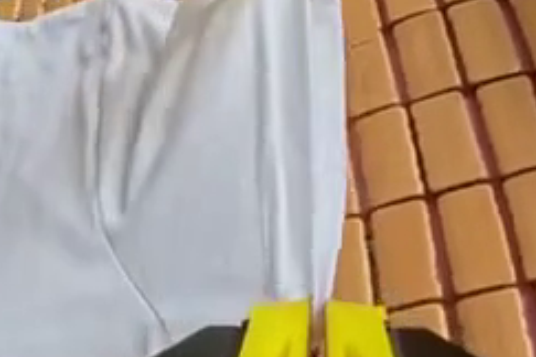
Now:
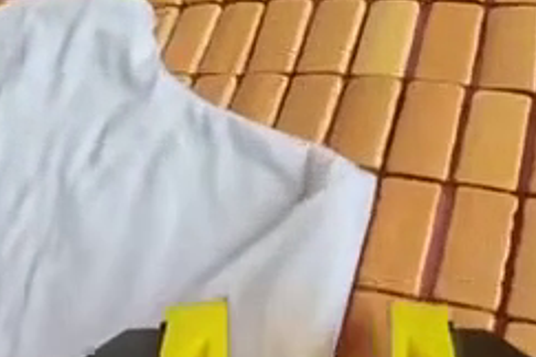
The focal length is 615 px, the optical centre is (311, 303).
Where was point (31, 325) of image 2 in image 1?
out of view
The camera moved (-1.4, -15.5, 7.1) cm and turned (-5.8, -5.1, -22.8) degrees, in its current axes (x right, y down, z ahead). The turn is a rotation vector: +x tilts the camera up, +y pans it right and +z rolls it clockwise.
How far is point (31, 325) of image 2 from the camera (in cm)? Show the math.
Match in image 1: out of view, so can't triangulate
Depth by eye ≈ 22.7 cm
